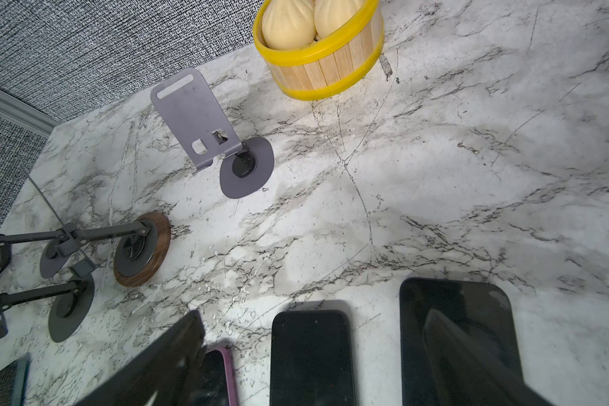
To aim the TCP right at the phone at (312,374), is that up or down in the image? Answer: Down
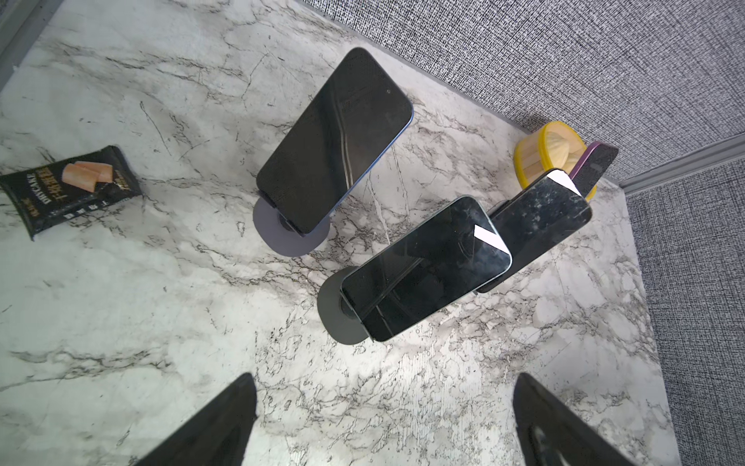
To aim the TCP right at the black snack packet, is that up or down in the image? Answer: Up
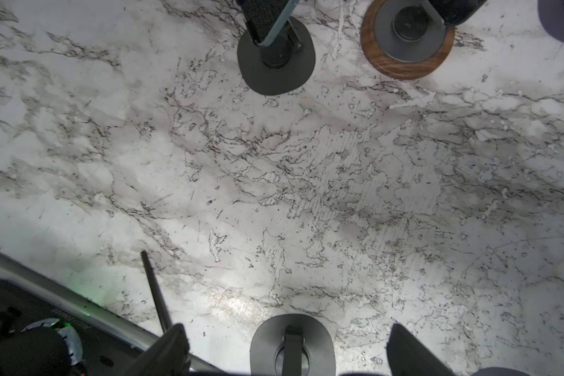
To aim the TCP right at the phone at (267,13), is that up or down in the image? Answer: Up
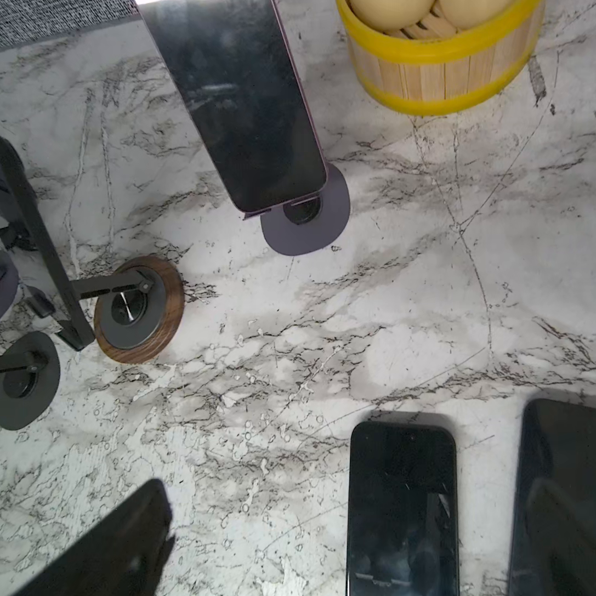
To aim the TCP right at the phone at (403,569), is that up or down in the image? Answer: Down
